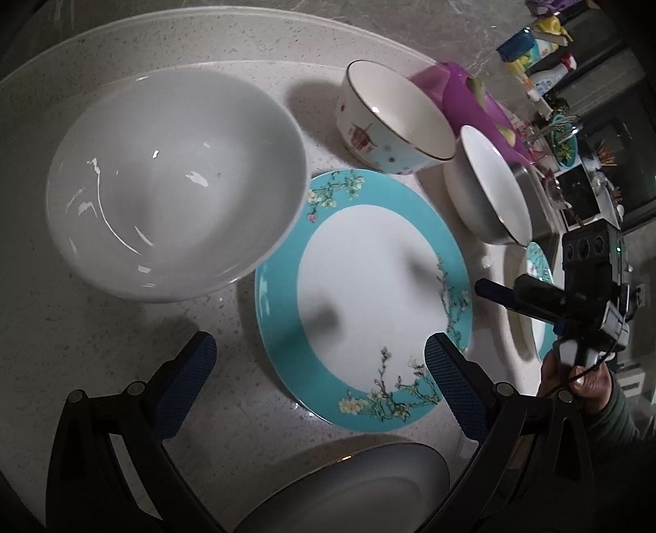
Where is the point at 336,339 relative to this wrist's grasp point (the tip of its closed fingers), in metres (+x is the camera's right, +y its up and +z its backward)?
(0.010, -0.014, -0.027)

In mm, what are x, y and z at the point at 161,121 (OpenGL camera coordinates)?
(-99, 87, -116)

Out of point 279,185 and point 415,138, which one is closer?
point 279,185

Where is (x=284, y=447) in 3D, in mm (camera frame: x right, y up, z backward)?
(-24, -123, -136)

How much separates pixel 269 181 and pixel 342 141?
0.424 feet

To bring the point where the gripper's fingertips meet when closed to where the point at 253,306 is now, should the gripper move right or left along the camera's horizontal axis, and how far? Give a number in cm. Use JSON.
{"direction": "left", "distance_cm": 4.3}

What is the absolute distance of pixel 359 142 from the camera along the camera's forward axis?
198mm

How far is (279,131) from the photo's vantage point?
0.141m

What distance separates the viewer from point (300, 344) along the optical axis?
14.7cm

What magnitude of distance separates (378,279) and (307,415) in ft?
0.357

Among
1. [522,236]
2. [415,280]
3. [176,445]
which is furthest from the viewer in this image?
[522,236]

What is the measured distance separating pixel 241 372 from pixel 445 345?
117 millimetres

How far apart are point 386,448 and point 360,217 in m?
0.177

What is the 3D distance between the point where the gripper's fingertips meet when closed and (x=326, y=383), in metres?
0.044

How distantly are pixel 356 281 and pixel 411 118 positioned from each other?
207 millimetres

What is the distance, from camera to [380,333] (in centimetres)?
17.2

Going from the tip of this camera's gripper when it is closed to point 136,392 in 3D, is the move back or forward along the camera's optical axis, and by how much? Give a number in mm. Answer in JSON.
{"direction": "back", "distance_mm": 73}

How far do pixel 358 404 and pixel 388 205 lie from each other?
15.7 centimetres

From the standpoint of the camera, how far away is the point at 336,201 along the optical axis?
0.182m

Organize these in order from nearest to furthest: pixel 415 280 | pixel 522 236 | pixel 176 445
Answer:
pixel 176 445, pixel 415 280, pixel 522 236

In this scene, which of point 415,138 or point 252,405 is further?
point 415,138

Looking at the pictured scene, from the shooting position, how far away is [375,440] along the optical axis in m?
0.161

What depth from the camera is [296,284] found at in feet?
0.503

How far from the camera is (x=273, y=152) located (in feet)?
0.464

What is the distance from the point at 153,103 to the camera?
0.106 m

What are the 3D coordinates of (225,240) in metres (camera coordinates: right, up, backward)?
(-0.054, 0.012, -0.137)
